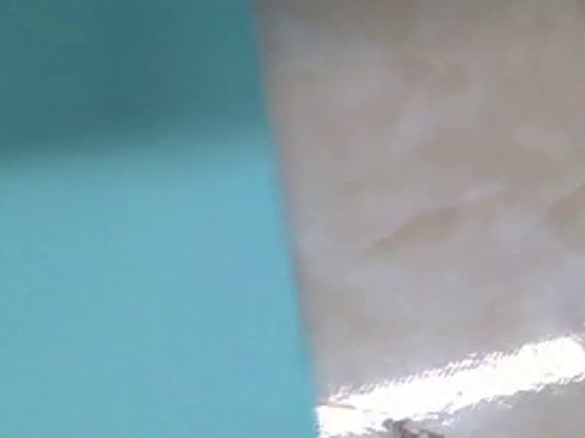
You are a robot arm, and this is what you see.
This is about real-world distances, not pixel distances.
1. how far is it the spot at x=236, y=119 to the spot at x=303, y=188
They're about 19 millimeters apart.
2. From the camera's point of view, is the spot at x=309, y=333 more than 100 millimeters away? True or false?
True
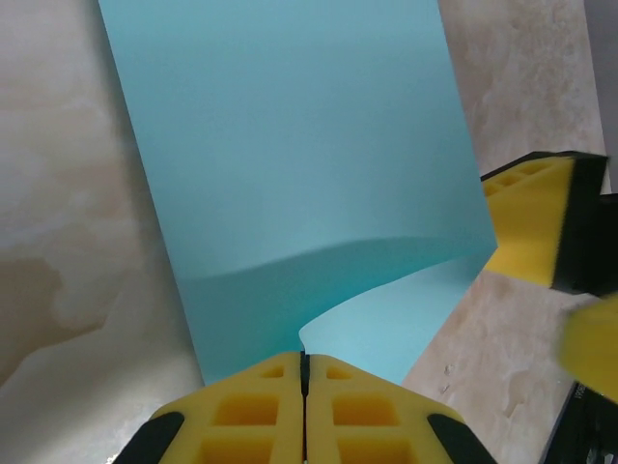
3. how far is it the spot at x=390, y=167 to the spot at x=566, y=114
They're about 348 millimeters apart.
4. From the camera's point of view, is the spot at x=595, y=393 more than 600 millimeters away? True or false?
False
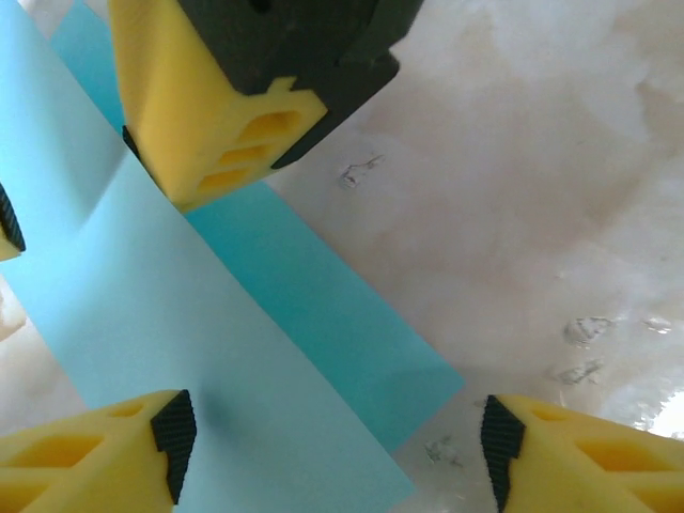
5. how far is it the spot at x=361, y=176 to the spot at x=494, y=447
They're about 76 millimeters apart.
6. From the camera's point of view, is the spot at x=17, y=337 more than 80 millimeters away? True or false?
True
